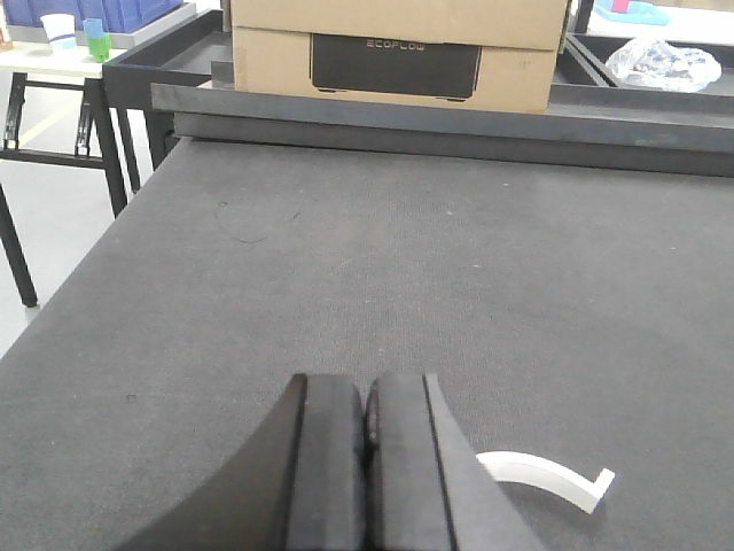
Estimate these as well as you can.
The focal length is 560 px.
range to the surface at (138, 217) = 69.9 centimeters.
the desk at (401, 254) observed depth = 64.9 centimeters.
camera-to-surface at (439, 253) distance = 65.6 centimeters.
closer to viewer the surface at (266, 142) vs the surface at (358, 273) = The surface at (358, 273).
